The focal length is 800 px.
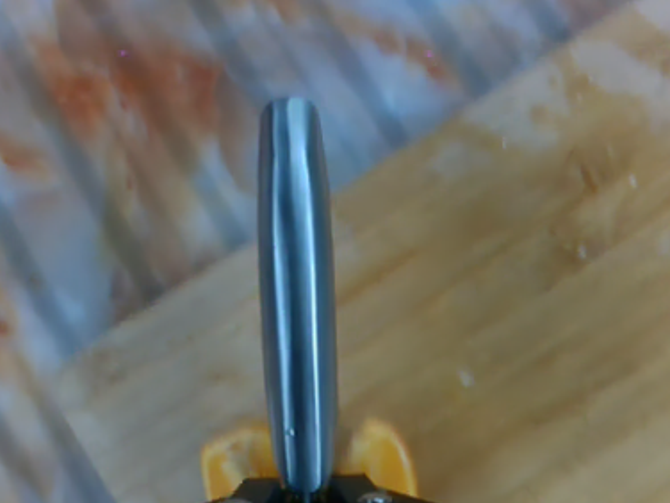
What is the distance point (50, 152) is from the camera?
34.1 cm

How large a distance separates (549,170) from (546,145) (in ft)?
0.033

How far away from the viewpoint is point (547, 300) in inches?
12.06

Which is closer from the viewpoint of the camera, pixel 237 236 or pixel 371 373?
pixel 371 373

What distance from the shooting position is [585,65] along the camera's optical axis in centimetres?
32.4

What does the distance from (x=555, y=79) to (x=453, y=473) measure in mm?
158

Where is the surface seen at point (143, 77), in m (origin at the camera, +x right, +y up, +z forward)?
(-0.082, 0.074, 0.346)

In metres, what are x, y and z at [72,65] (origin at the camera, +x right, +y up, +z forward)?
(-0.113, 0.080, 0.348)

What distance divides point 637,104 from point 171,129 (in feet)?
0.616

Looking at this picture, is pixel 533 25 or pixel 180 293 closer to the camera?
pixel 180 293

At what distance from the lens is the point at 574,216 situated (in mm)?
312

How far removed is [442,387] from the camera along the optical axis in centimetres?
30.1

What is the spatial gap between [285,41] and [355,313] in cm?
12.3

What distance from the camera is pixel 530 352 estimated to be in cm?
30.3

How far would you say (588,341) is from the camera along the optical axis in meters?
0.303

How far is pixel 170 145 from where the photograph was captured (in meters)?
0.340

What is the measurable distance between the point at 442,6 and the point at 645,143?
10.2 cm

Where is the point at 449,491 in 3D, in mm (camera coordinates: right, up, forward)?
(42, -88, 294)

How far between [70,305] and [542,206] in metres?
0.193

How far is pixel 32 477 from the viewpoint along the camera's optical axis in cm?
31.5

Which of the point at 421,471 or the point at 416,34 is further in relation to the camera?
the point at 416,34
